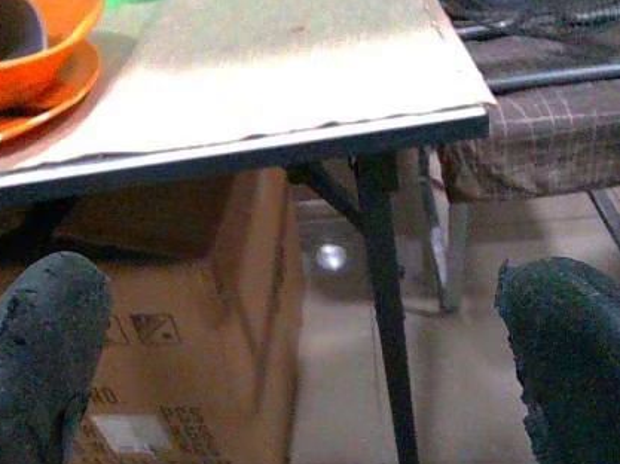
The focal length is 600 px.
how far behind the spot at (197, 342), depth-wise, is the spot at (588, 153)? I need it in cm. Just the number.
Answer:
18.1
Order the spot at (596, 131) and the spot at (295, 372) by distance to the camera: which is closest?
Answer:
spot at (596, 131)
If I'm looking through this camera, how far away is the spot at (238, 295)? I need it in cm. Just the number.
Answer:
70.7
